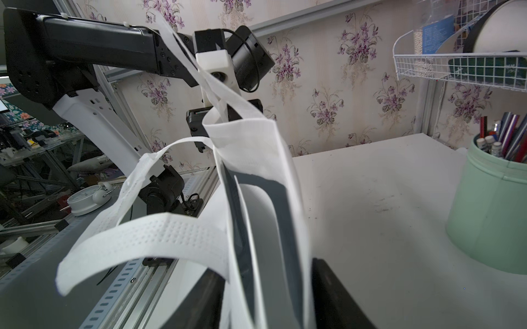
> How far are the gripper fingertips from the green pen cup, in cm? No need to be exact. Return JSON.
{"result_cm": 35}
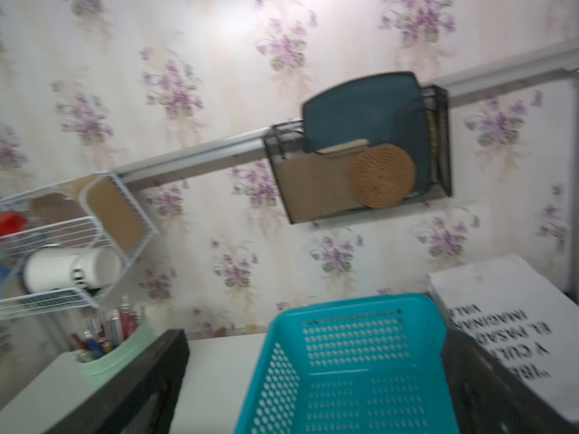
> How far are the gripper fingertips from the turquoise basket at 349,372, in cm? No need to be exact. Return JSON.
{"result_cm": 43}
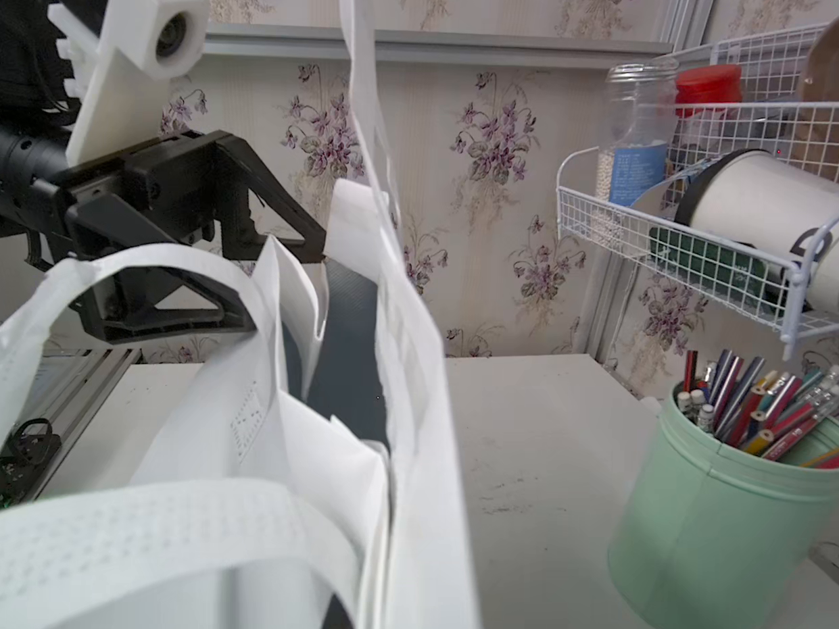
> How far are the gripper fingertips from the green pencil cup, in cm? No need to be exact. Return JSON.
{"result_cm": 30}
